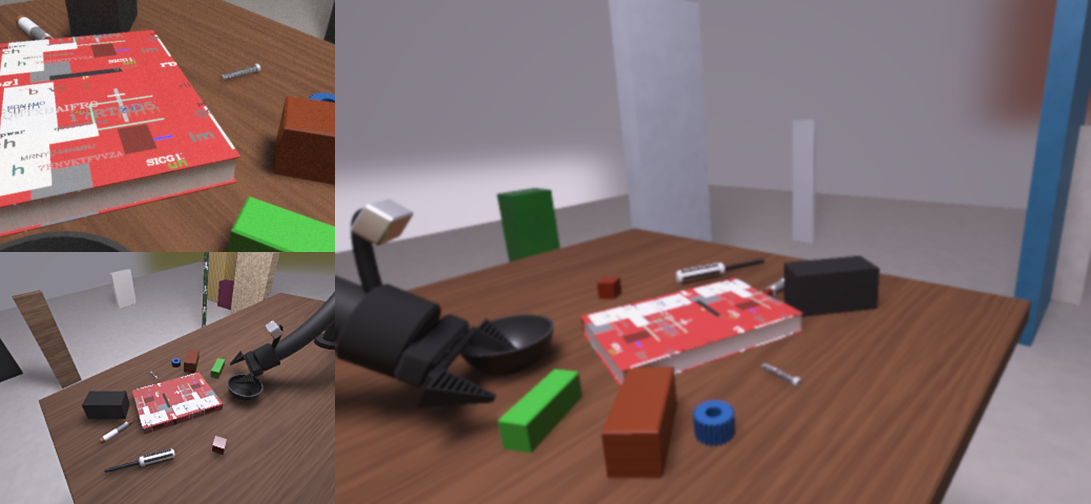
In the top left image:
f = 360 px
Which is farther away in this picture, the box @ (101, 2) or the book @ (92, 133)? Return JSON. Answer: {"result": "box"}
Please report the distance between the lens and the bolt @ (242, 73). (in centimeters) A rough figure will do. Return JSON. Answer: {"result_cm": 34}
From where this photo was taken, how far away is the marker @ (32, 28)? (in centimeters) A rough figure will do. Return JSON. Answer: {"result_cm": 41}
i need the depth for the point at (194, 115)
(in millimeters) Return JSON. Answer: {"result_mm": 253}
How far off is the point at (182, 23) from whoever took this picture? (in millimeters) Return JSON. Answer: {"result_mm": 468}
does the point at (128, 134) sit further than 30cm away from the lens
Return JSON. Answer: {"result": false}
